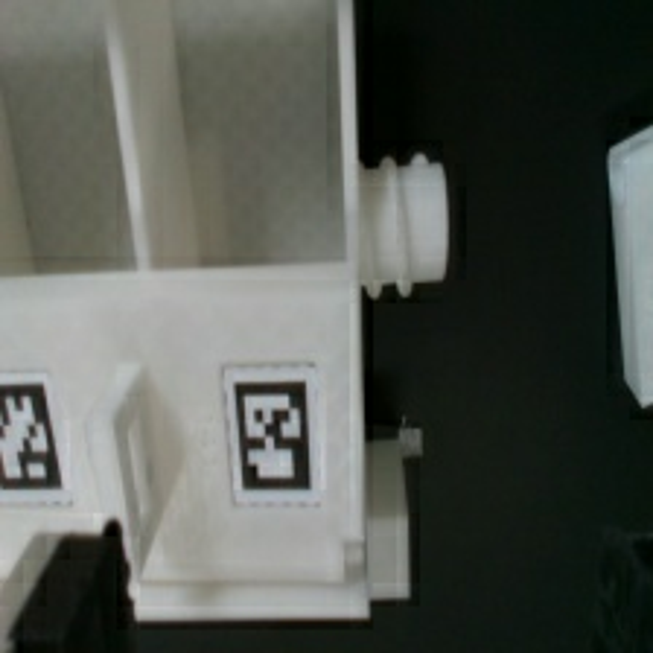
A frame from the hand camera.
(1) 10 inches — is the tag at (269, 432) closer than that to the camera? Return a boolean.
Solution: true
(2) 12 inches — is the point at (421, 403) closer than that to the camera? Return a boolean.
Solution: true
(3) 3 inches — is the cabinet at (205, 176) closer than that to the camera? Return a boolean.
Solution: false
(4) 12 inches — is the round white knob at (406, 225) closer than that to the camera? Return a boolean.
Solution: true
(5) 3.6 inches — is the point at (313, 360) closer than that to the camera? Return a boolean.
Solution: false
